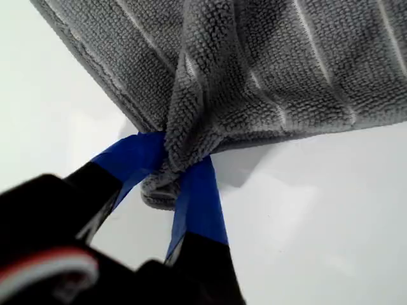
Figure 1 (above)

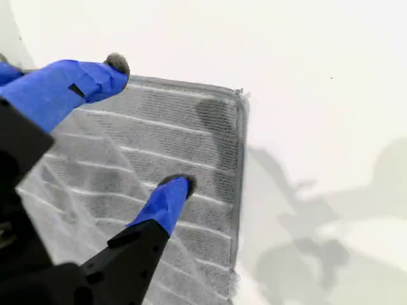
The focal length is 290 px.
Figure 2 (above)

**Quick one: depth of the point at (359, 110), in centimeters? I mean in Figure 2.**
16.2 cm.

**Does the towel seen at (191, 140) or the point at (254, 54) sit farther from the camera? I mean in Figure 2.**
The towel seen at (191, 140).

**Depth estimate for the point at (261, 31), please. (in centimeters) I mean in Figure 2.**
18.0 cm.

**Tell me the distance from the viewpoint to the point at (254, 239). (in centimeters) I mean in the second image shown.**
21.4 cm.

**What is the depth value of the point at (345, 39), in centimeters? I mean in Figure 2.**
15.8 cm.

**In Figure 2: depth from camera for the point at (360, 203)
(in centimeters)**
17.1 cm.

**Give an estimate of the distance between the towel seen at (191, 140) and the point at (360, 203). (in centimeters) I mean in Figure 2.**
12.2 cm.

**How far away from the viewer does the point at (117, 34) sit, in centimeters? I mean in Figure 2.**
24.1 cm.

